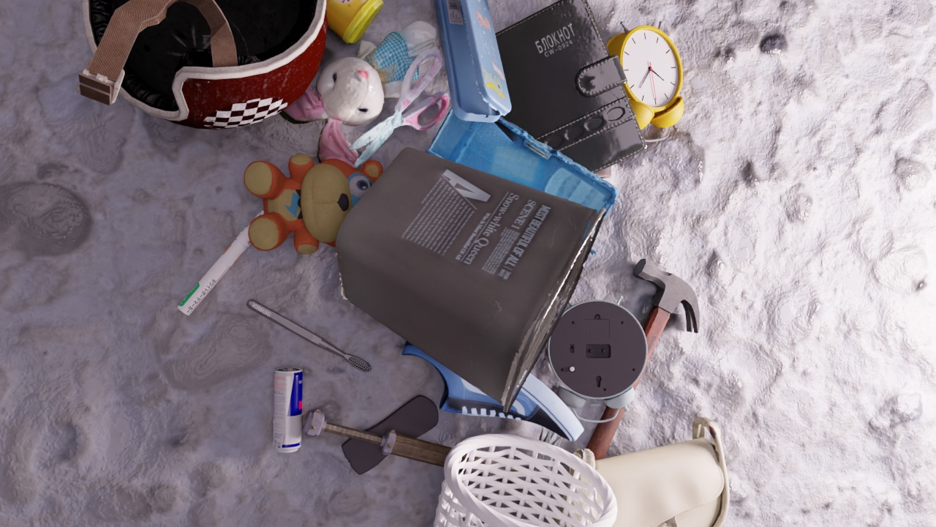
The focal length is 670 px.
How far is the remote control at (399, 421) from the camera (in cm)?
82.3
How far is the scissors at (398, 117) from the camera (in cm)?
76.3
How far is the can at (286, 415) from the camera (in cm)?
78.2
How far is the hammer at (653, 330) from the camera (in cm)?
88.8
